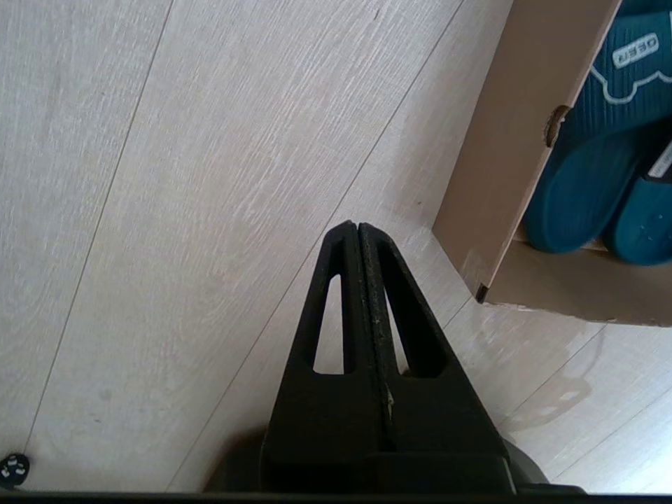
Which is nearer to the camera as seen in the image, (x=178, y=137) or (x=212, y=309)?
(x=178, y=137)

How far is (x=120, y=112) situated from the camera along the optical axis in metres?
0.37

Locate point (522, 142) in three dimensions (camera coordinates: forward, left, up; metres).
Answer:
(0.306, -0.122, 0.072)

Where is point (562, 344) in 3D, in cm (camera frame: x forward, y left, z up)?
(58.1, -28.4, -11.6)

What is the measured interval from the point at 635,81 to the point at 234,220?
0.34 meters

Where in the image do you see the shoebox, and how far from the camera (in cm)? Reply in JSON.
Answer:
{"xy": [520, 141], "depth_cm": 30.8}

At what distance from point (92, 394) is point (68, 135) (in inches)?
12.90

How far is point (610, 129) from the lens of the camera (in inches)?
13.63

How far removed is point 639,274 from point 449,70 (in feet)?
0.85

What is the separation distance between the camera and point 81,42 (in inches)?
13.25

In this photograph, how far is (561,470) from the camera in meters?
0.74

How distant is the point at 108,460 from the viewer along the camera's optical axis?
23.95 inches

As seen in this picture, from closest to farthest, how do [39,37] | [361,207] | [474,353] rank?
1. [39,37]
2. [361,207]
3. [474,353]

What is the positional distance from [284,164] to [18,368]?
0.40 m

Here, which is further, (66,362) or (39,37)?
(66,362)

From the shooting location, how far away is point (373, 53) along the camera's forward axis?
361 millimetres

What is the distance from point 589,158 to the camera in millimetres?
367

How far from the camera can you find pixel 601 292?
1.279 ft
